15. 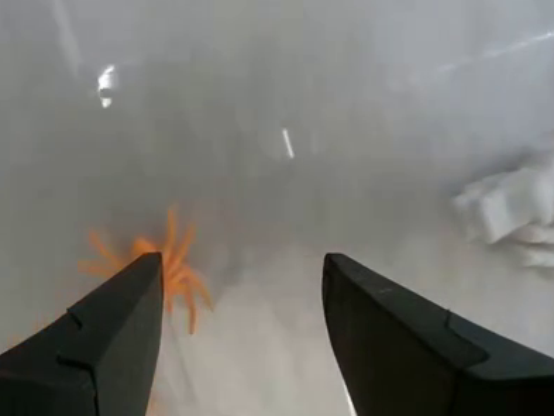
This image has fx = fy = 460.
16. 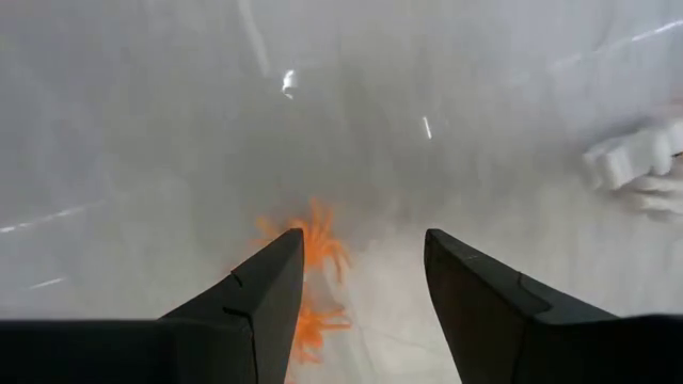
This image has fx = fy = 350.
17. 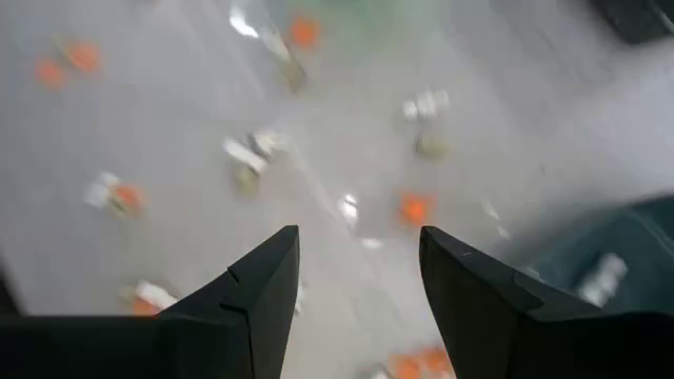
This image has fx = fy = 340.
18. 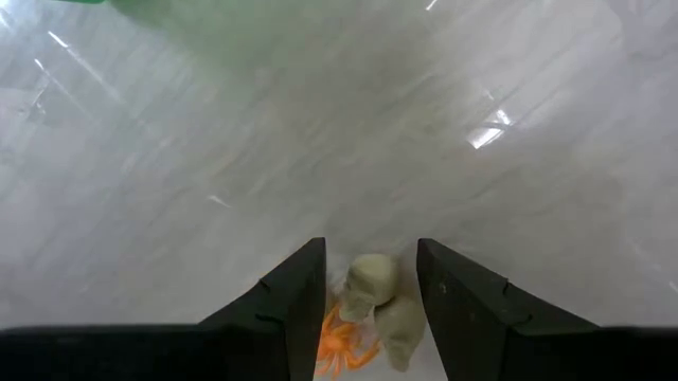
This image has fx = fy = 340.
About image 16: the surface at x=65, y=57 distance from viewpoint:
4.3 inches.
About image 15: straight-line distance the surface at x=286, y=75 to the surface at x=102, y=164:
2.0 inches.
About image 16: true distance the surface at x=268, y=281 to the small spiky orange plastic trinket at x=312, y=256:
2.1 inches.
